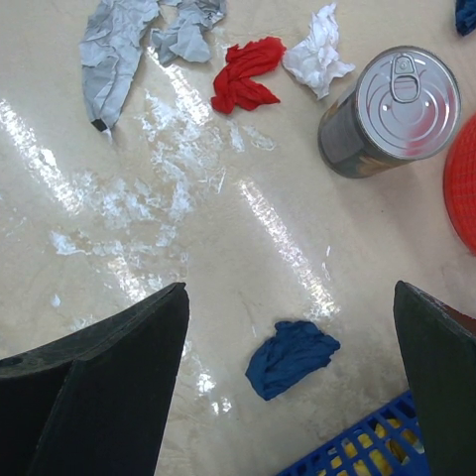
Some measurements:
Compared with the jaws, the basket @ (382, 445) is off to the right.
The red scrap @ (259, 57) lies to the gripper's left.
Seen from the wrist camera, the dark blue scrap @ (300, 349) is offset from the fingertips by 0.3 inches right.
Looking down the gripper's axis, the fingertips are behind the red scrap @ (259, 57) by 10.1 inches.
